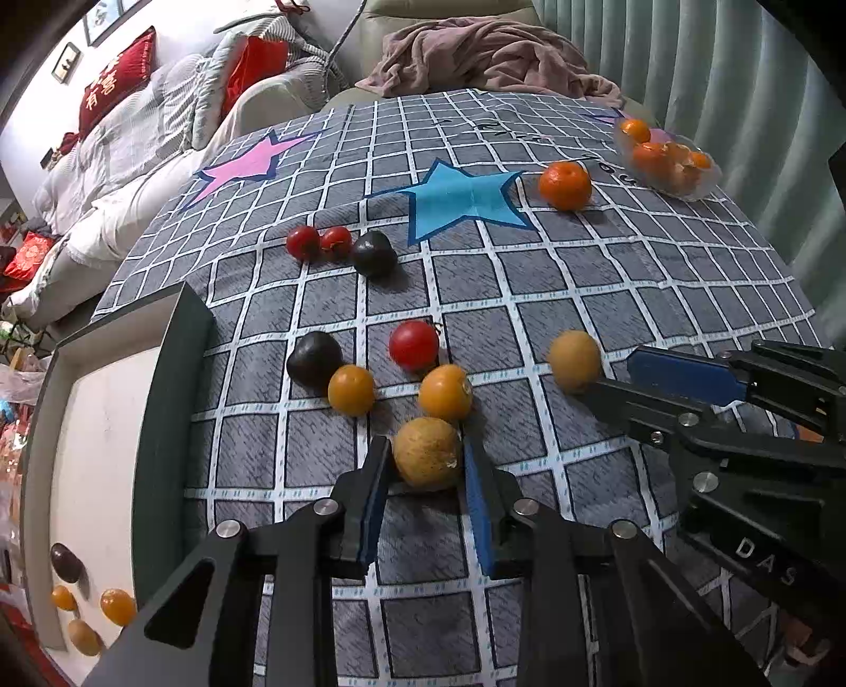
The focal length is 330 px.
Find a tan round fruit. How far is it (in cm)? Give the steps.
Location: (429, 452)
Opposite edges: (393, 455), (460, 453)
Size in pixels = sqrt((460 - 393)^2 + (455 - 453)^2) = 67 px
Physical size ≈ 2.3 cm
Distance = focal length * physical size / size in pixels = 330 * 2.3 / 67 = 11.3 cm
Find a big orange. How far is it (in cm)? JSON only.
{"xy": [564, 185], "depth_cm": 18.7}
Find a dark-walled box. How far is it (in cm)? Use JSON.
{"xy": [175, 370], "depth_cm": 13.6}
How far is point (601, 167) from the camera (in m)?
0.243
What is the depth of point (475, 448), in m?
0.111
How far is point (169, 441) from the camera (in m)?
0.122
